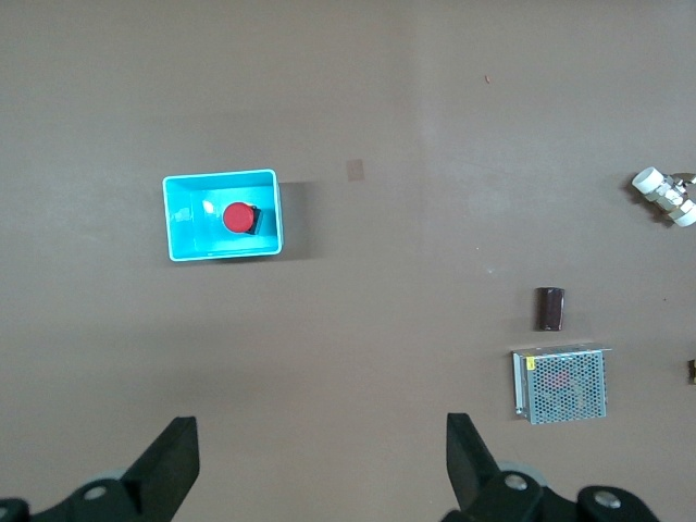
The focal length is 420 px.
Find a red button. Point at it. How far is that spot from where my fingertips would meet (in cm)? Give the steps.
Where the fingertips would meet: pixel (324, 425), depth ≈ 16.4 cm
Red button: pixel (237, 216), depth ≈ 52.7 cm
Forward = object depth - fingertip depth = 52.7 - 16.4 = 36.3 cm
Right of the fingertips ≈ -13.2 cm
Down from the fingertips ≈ -12.3 cm
Total distance = sqrt(forward^2 + right^2 + down^2) = sqrt(36.3^2 + (-13.2)^2 + (-12.3)^2) = 40.5 cm
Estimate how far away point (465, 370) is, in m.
0.623
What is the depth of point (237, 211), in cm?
52.7
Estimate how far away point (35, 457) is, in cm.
61.7
